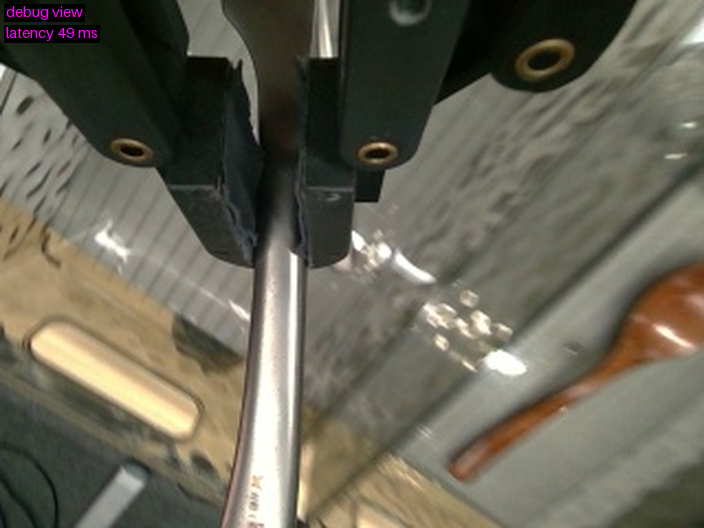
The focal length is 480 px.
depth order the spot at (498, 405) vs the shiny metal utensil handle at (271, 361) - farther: The spot at (498, 405).
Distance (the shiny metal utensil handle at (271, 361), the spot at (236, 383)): 7.3 inches.
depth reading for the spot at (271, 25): 3.4 inches.
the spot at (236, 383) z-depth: 10.0 inches.
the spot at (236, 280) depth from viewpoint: 9.6 inches.
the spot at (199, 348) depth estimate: 9.9 inches.
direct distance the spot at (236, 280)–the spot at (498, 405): 6.2 inches.
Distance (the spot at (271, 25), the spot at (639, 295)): 9.0 inches.
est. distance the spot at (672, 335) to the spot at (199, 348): 9.2 inches.
